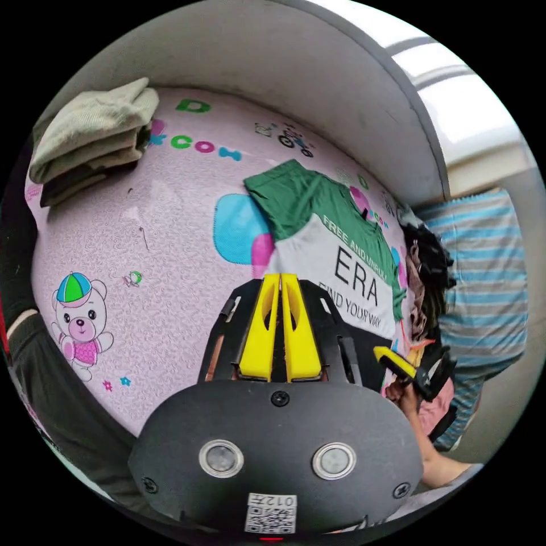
### Camera distance of point [316, 233]?
394 millimeters

### Based on this photo, what's the distance between point [316, 233] and point [344, 271]?
136 millimeters

### Is the distance from the camera to point [311, 269] greater than the distance to point [244, 248]? Reply YES or NO.
YES

### is point [344, 271] behind point [251, 292] depth-wise
Reply YES or NO.
YES

### Checking: how far is point [335, 153] from my camera right now?
585 millimeters

### Please report the distance between the lens and point [190, 198].
252 millimeters

### Distance, point [311, 269] to point [244, 248]?
163 millimeters

